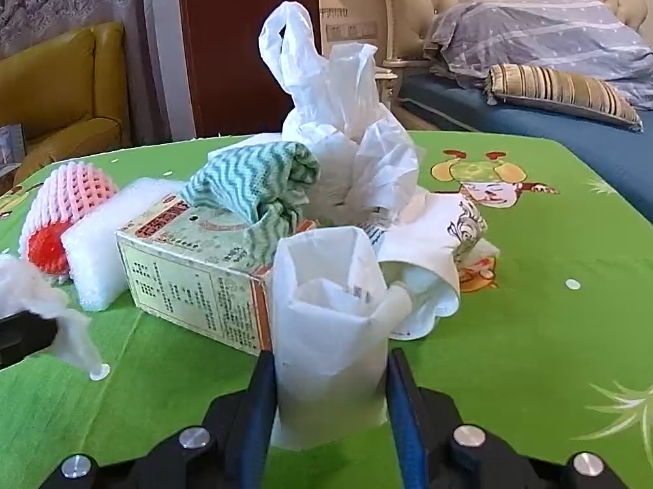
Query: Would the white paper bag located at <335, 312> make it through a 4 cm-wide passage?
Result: Yes
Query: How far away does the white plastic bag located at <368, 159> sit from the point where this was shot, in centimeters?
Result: Approximately 19.9 cm
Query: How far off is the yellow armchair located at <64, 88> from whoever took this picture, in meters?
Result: Approximately 1.232 m
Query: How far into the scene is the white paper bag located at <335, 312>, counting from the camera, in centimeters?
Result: Approximately 9.2 cm
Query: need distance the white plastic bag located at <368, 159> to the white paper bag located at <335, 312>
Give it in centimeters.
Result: Approximately 12.5 cm
